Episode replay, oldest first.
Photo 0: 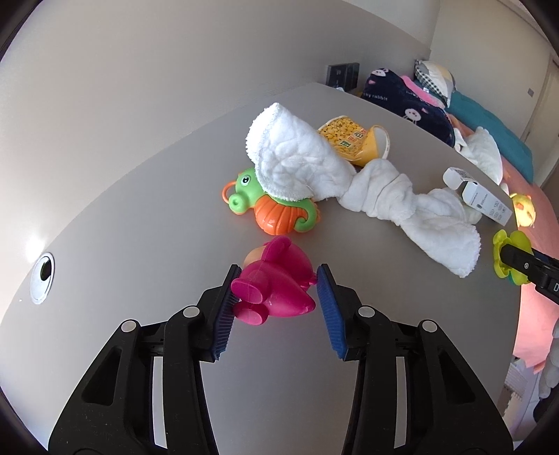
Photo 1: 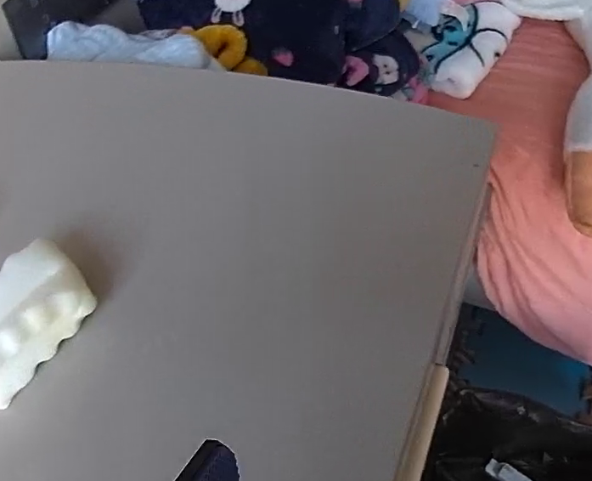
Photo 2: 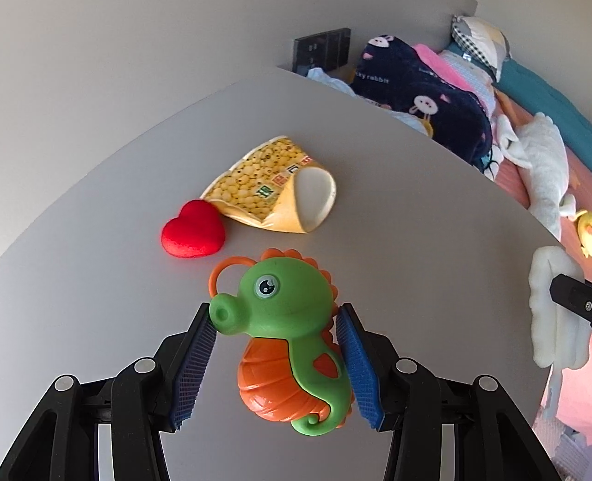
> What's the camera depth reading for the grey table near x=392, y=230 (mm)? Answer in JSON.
{"value_mm": 233}
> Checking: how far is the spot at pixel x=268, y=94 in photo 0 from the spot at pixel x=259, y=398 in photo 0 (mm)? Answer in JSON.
{"value_mm": 402}
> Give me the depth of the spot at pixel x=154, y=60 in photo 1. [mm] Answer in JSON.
{"value_mm": 428}
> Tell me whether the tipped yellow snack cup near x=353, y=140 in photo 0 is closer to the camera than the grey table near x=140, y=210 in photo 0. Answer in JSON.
{"value": false}
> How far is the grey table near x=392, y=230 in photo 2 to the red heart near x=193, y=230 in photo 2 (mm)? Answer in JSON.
{"value_mm": 159}
